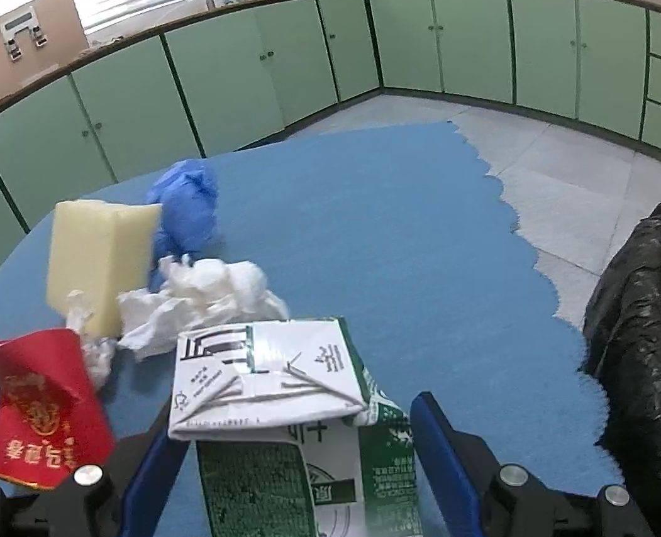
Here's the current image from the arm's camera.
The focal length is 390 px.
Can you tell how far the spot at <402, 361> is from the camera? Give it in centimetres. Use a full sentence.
The z-distance from the camera to the spot at <402, 361> is 17.5 centimetres.
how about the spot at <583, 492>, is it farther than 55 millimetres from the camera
Yes
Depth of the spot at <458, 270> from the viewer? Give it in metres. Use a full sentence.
The spot at <458, 270> is at a depth of 0.216 metres.
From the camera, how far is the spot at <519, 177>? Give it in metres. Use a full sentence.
In this image, the depth of the spot at <519, 177> is roughly 1.289 metres.
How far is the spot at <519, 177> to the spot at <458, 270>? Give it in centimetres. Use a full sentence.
In the real scene, the spot at <519, 177> and the spot at <458, 270> are separated by 129.2 centimetres, point to point.
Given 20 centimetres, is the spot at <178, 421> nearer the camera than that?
Yes
